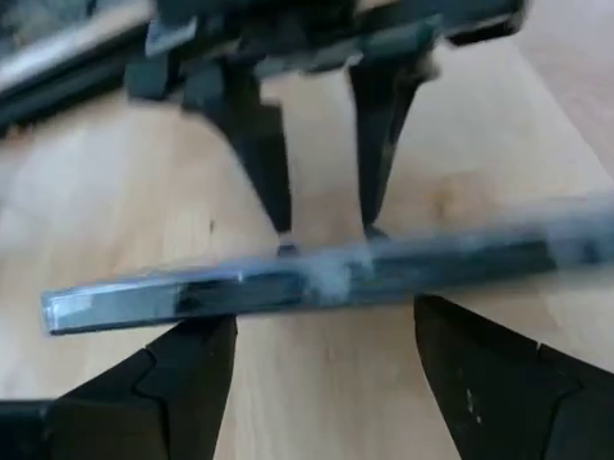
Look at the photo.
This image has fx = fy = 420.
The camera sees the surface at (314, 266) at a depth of 8.4 centimeters.
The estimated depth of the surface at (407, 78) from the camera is 17.4 centimeters.
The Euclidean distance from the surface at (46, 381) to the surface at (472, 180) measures 27.6 centimeters.
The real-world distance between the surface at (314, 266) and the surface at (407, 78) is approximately 12.1 centimeters.
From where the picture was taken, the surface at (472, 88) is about 26.8 centimeters away.
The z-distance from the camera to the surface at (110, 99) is 39.5 centimeters.
